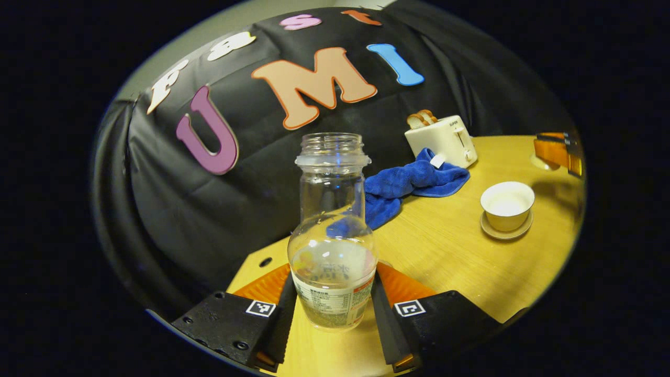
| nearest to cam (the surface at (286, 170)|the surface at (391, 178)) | the surface at (391, 178) |
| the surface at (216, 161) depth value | 44.9 cm |
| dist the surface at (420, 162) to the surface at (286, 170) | 37.9 cm |
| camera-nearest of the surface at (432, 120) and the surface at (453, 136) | the surface at (453, 136) |
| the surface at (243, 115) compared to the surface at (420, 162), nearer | the surface at (420, 162) |
